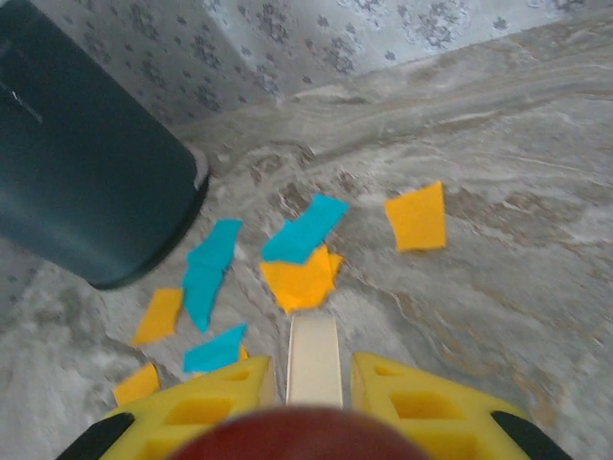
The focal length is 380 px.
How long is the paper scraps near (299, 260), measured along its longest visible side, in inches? I'd put the paper scraps near (299, 260) at 3.3 inches.
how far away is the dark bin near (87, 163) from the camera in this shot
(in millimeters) About 378 millimeters from the camera.
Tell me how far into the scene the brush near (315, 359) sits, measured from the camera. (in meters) The camera is 0.091 meters from the brush near (315, 359).
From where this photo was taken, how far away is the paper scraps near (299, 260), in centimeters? It's roughly 35.2 centimeters from the lens.
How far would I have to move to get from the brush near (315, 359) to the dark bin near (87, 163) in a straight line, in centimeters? About 37.9 centimeters, straight-line.
